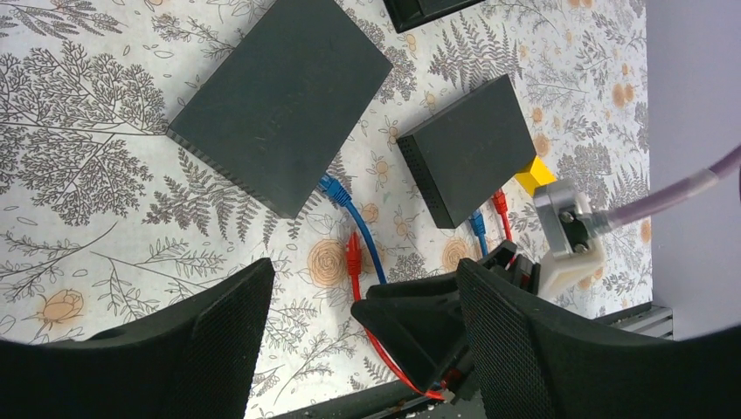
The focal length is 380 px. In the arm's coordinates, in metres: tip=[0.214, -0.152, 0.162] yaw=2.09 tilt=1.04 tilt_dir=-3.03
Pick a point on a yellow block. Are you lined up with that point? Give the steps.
Yellow block: at (533, 176)
Going straight down, the gripper lands at: (252, 245)
Offset right in the image: about 0.309 m
Offset up in the image: about 0.072 m
Image right, in the arm's axes = (cos(yaw), sin(yaw)) = (cos(2.09), sin(2.09)) = (-0.496, 0.868)
Image up, in the arm's axes = (-sin(yaw), cos(yaw)) = (-0.868, -0.496)
Move = offset right * image right + offset up * image up = 0.309 * (-0.496, 0.868) + 0.072 * (-0.868, -0.496) = (-0.216, 0.233) m
Target = tip + move = (0.214, -0.152) + (-0.216, 0.233) = (-0.002, 0.081) m
Length of the move = sqrt((-0.216)^2 + 0.233^2) = 0.318 m
Lined up (within 0.02 m)? 0.318 >= 0.02, so no
